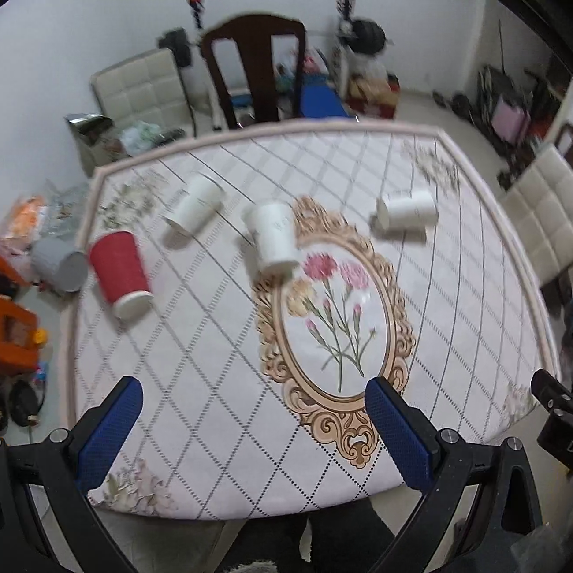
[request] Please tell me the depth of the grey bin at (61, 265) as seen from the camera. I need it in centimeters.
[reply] 34.8 centimeters
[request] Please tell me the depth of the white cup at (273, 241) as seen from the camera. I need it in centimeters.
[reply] 33.5 centimeters
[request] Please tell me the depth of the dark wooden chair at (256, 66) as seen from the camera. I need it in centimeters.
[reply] 78.0 centimeters
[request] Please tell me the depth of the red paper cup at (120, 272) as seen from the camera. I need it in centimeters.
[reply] 33.4 centimeters
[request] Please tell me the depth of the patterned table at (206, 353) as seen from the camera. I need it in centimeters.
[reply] 34.6 centimeters
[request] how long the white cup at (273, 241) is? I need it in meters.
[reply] 0.104 meters
